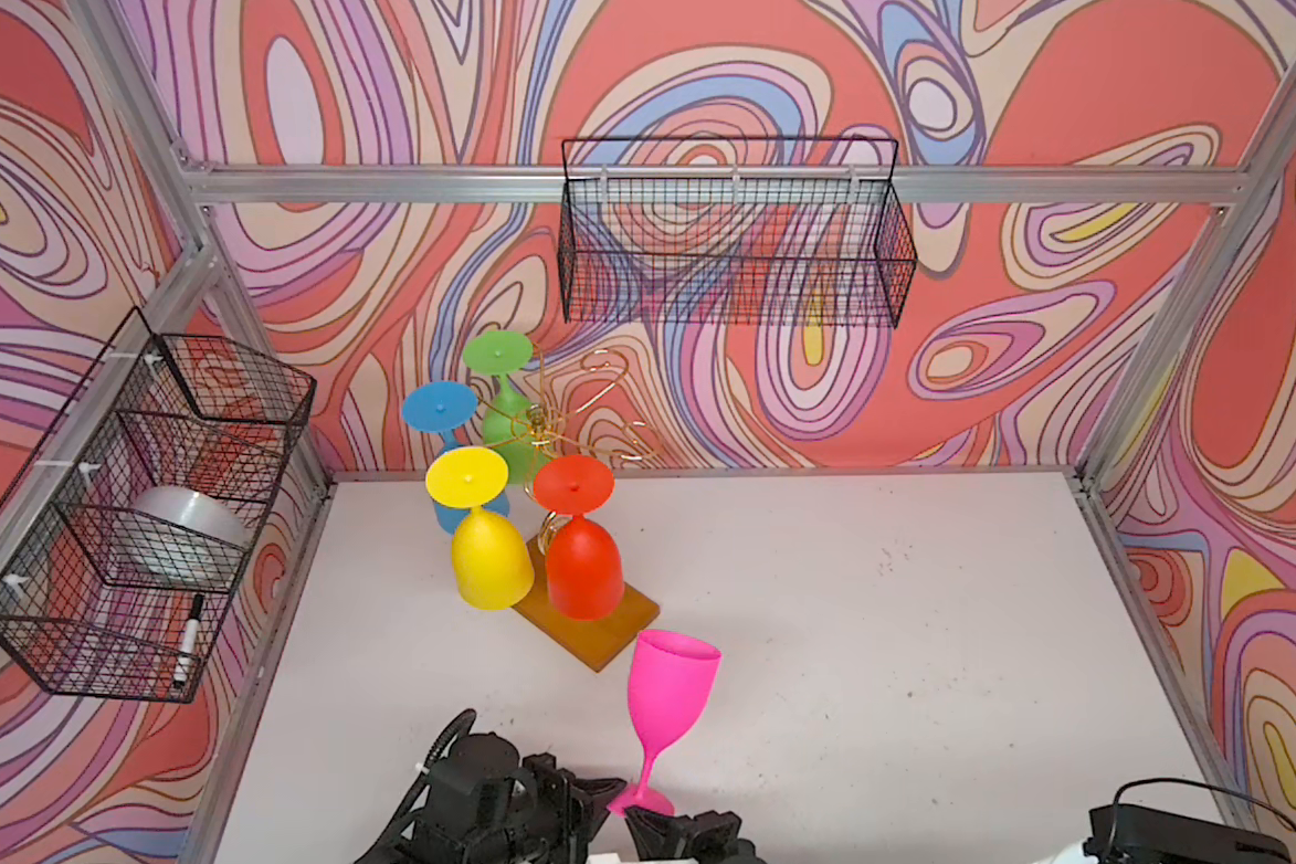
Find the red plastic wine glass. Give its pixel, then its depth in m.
(583, 577), 0.846 m
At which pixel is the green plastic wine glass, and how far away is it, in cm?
(508, 425), 83.8 cm
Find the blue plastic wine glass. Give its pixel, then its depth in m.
(442, 408), 0.824 m
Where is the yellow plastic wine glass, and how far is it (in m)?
(493, 566), 0.828 m
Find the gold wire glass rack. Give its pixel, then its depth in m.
(540, 432), 0.838 m
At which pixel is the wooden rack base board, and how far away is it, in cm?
(599, 642), 102.7 cm
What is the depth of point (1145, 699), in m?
1.01
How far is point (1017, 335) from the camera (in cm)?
111.6
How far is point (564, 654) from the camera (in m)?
1.03
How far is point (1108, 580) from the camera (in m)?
1.12
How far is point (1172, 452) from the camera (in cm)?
109.7
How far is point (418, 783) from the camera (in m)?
0.63
